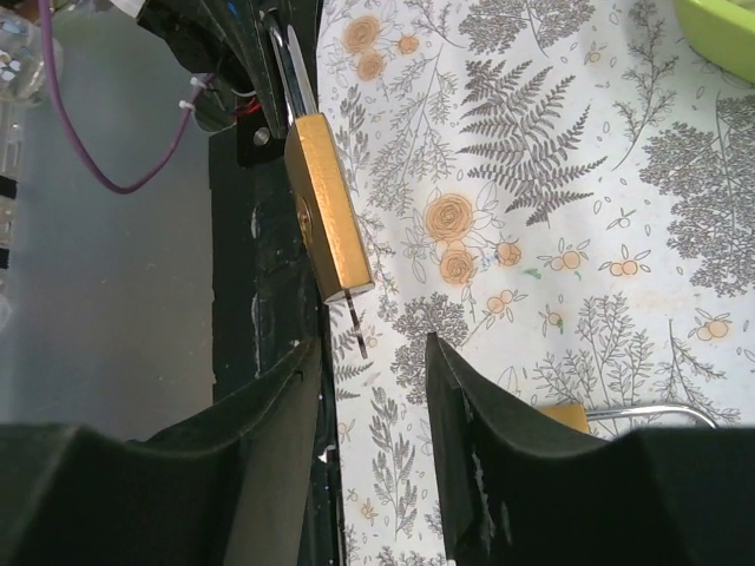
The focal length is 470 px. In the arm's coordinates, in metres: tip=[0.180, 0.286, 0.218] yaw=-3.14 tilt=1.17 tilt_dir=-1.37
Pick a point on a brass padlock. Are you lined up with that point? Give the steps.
Brass padlock: pixel (326, 215)
Going straight down, the gripper lands at: (496, 380)
Offset right in the image ≈ 0.001 m
Offset up in the image ≈ 0.033 m
Image right, in the arm's axes = (cos(yaw), sin(yaw)) = (cos(-3.14), sin(-3.14)) = (-1.000, -0.002)
Image up, in the arm's axes = (-sin(yaw), cos(yaw)) = (0.002, -1.000)
Move = offset right * image right + offset up * image up = 0.001 * (-1.000, -0.002) + 0.033 * (0.002, -1.000) = (-0.001, -0.033) m
Goal = tip + move = (0.180, 0.286) + (-0.001, -0.033) = (0.179, 0.253) m
Length of the move = sqrt((-0.001)^2 + (-0.033)^2) = 0.033 m
Lined up (within 0.02 m)? 0.033 >= 0.02, so no
